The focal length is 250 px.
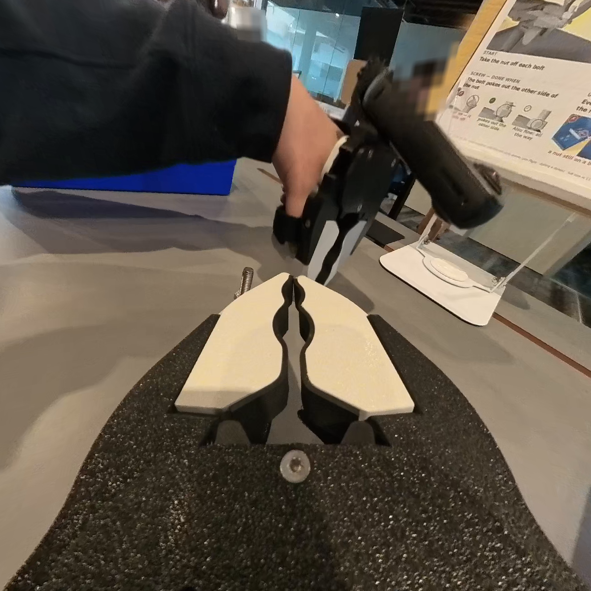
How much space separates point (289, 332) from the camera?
228 millimetres

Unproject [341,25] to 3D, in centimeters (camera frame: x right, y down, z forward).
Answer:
(70.5, -411.7, 377.5)

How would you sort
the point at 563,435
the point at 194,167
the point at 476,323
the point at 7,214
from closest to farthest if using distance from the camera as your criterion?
the point at 563,435 → the point at 7,214 → the point at 476,323 → the point at 194,167

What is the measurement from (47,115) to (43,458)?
0.640 ft

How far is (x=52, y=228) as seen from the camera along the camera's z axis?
25.0cm

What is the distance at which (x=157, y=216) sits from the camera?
12.56 inches

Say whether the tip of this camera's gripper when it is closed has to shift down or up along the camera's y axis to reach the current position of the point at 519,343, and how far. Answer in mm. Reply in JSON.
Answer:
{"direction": "down", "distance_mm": 71}

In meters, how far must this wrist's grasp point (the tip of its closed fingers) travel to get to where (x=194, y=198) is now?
0.328

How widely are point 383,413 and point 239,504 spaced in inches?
1.48

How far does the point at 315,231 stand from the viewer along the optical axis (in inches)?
7.57

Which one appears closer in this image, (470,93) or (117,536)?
(117,536)

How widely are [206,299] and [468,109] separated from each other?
424 millimetres

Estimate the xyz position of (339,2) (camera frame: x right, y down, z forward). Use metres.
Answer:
(0.656, -4.374, 3.707)

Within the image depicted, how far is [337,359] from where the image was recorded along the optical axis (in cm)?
7.6

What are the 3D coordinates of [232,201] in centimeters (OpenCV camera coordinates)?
(-10.7, -16.0, 42.0)

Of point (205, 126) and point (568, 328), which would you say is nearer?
point (205, 126)

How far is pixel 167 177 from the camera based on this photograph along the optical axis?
0.358m

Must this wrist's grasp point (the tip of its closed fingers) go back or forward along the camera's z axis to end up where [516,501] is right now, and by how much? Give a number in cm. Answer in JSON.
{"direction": "back", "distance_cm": 9.6}

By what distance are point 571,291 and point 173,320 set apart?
3931mm

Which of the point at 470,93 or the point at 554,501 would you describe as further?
the point at 470,93

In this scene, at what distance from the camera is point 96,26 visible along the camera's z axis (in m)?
0.146

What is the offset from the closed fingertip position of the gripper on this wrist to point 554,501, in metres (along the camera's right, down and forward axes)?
(0.180, 0.154, 0.029)

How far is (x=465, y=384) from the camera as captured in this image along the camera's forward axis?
0.775ft

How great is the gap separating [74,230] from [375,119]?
0.981ft

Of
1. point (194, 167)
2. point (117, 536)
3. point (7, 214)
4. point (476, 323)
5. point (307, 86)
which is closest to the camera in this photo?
point (117, 536)

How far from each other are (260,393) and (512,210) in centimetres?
392.5

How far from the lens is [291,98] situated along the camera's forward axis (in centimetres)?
18.7
